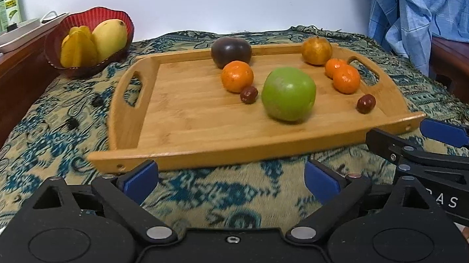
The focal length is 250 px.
On the screen, to get to the green apple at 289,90, which vertical direction does the red bowl at 90,17 need to take?
down
Tell me whether the red bowl at 90,17 is left or right of the green apple in the image.
left
In the image, does the red bowl at 90,17 appear up or down from the wooden tray at 183,121?
up
Compared with the green apple, is the red bowl at 90,17 closer to the camera or farther from it?
farther
Which direction, right or left, would a robot push the green apple to get it to the wooden tray at 183,121?
left
From the camera's point of view, does the red bowl at 90,17 need to move closer or farther to get to the wooden tray at 183,121?
closer
